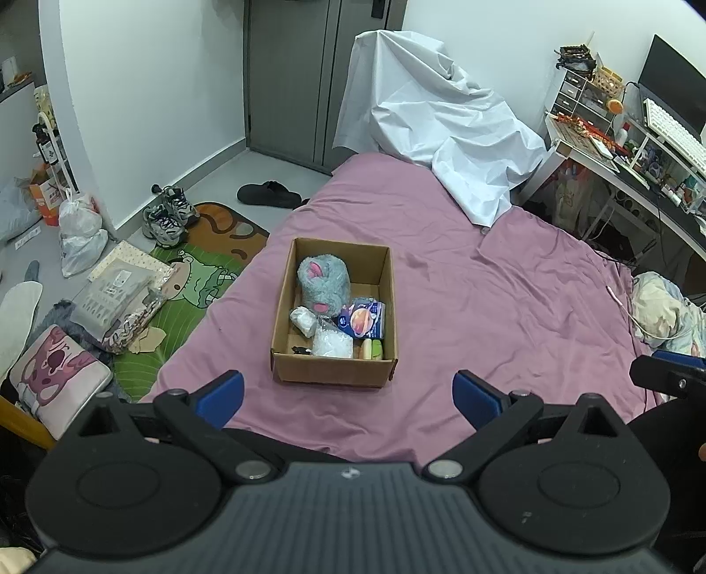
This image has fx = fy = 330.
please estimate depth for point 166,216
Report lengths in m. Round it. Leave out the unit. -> 1.08
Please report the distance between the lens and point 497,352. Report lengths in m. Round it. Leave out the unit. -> 0.48
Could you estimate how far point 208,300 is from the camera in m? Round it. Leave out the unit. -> 0.99
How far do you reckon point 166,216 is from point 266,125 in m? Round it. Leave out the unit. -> 0.74
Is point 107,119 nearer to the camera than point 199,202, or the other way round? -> point 107,119
